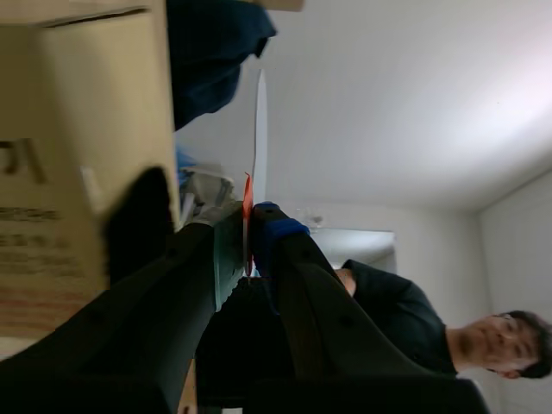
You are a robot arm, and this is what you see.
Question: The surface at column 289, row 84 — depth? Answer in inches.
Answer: about 54.8 in

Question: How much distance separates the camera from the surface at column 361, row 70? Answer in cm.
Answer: about 128.2 cm

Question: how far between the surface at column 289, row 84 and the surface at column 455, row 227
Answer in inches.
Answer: about 73.1 in

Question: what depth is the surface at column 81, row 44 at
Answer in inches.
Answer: about 5.2 in

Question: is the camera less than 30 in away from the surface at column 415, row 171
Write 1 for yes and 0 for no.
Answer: 0

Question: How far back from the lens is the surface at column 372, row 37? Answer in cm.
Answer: about 113.2 cm

